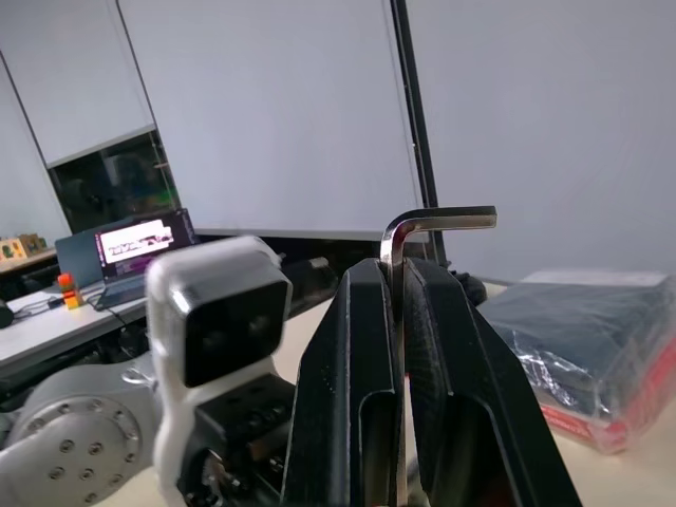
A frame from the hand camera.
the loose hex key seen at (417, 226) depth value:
9.7 centimeters
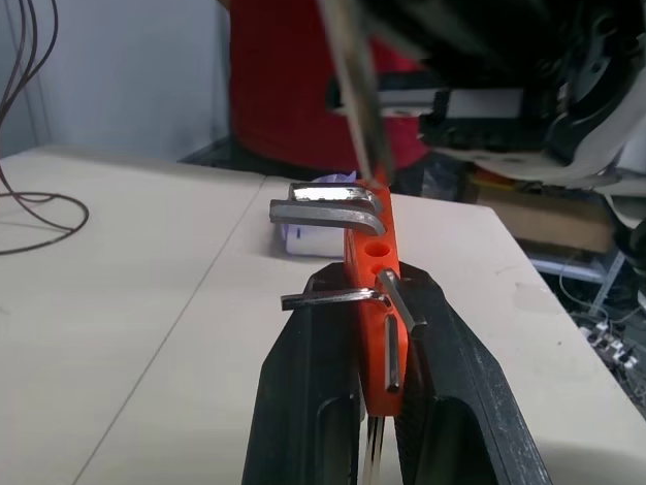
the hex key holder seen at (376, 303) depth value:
7.1 centimeters
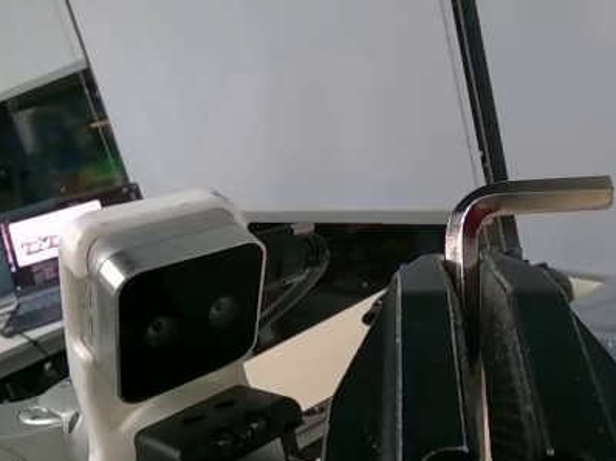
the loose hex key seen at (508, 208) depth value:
9.5 centimeters
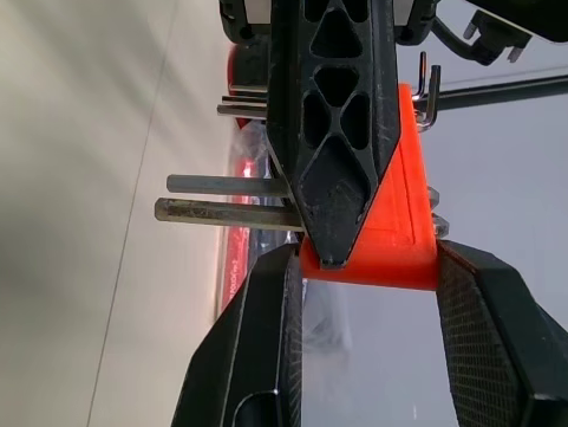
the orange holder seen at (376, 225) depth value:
9.8 centimeters
